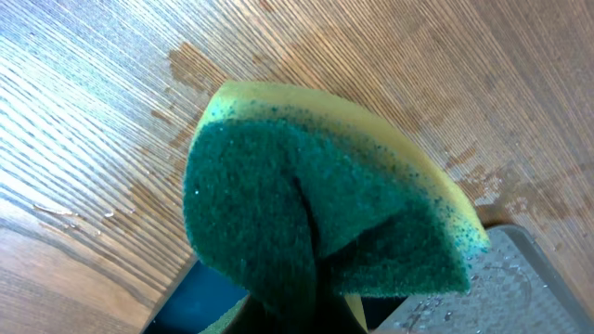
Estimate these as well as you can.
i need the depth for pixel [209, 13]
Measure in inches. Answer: 7.8
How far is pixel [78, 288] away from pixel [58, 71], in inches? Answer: 7.3
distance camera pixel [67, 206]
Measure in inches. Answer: 9.1
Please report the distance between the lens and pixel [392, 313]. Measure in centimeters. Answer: 34.2
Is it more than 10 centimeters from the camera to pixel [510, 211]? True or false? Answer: true
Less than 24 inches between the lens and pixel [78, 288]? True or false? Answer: true
